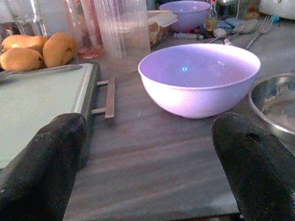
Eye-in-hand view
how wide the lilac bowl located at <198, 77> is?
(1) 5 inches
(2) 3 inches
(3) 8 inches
(1)
